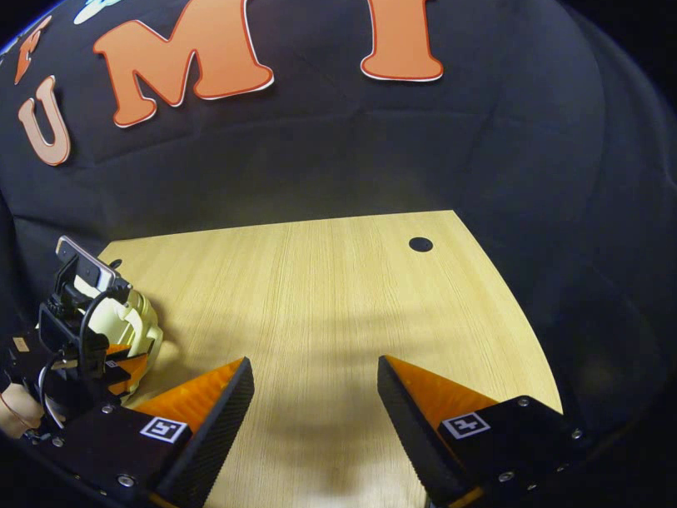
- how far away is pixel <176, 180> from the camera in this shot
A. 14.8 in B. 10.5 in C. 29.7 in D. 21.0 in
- D.
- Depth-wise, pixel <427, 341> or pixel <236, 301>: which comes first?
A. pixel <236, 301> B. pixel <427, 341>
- B.
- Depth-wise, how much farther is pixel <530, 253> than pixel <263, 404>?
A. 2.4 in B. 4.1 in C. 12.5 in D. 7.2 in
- C.
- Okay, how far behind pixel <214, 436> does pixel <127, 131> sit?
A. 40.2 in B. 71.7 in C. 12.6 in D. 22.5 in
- C.
